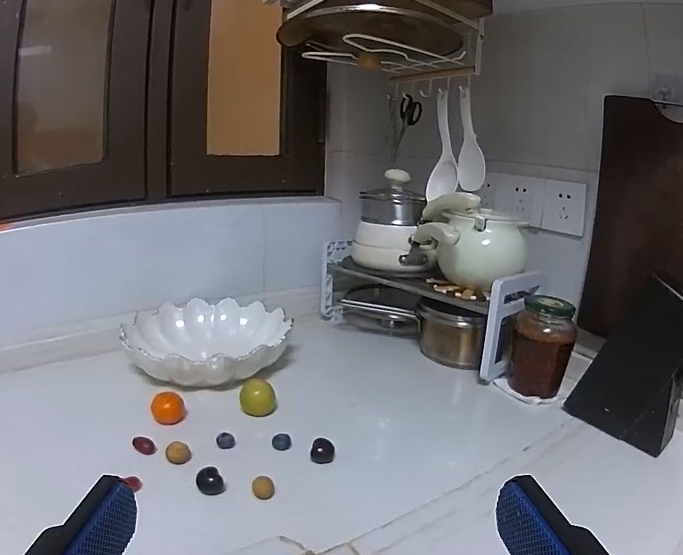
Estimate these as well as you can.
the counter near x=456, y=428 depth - 55.2 cm
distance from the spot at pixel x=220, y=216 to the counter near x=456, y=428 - 57.4 cm
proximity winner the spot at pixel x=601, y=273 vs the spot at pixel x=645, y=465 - the spot at pixel x=645, y=465
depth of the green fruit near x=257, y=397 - 55.1 cm
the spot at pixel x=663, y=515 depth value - 36.0 cm
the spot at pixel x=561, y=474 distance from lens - 44.8 cm
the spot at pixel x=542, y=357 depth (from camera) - 61.6 cm
